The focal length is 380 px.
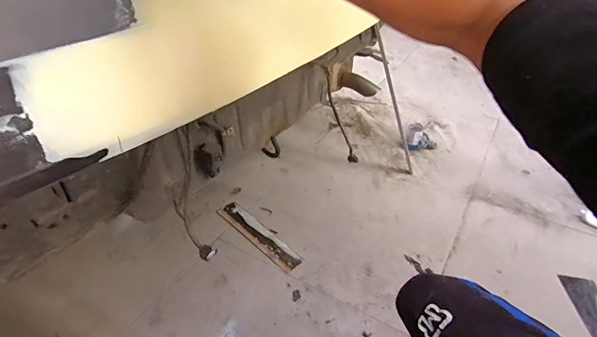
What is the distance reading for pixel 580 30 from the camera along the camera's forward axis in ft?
0.779

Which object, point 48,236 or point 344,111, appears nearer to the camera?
point 48,236

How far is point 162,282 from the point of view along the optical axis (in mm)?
976

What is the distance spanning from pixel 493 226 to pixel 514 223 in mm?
68

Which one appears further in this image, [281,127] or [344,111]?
[344,111]

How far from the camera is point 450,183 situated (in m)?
1.334

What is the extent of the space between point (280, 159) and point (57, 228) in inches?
37.38

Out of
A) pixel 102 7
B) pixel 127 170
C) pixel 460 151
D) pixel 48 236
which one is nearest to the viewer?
pixel 102 7

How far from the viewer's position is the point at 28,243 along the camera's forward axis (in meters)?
0.458

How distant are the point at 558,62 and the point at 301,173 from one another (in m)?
1.106

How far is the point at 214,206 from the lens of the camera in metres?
1.202

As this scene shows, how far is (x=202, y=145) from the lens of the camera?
665 mm

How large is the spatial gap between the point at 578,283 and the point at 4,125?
1186 mm

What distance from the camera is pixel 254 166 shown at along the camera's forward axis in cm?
138.1

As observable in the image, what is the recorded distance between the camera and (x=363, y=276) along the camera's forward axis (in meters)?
1.002

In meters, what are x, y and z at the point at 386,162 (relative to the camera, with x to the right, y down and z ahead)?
(0.325, -0.021, 1.397)

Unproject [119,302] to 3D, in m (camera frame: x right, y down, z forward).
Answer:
(-0.439, 0.329, 0.930)

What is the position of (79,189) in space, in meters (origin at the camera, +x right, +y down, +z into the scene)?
(-0.285, 0.028, 0.495)

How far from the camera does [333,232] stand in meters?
1.122

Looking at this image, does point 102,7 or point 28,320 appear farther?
point 28,320

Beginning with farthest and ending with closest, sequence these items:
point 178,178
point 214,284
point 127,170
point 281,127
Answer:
point 214,284
point 281,127
point 178,178
point 127,170

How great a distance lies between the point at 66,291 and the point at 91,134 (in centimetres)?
82.3

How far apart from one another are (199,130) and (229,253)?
494mm
